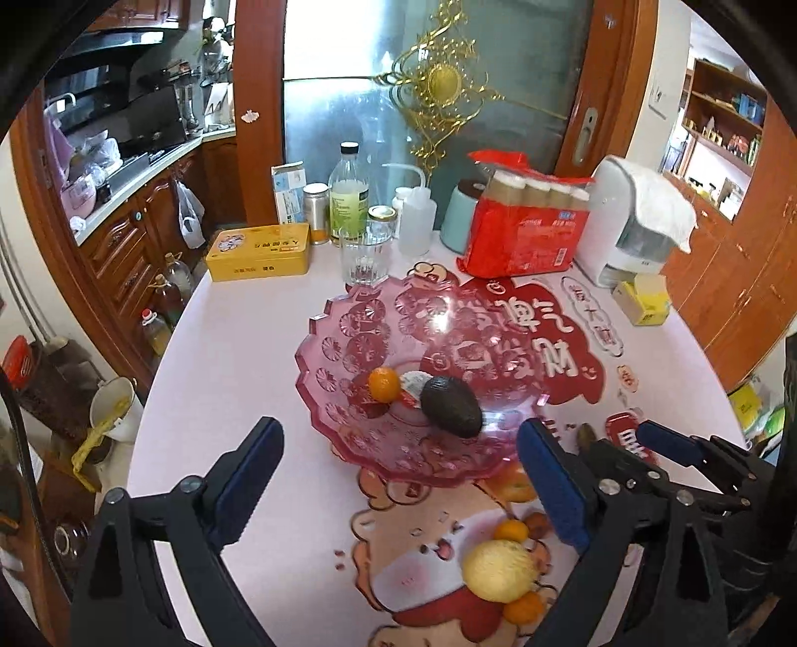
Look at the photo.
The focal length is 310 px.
The span of the small orange at pixel (383,380) from edge to edge is 4 centimetres.
The depth of the small orange at pixel (383,380) is 34 centimetres.
The true width of the avocado at pixel (449,403) is 7 centimetres.
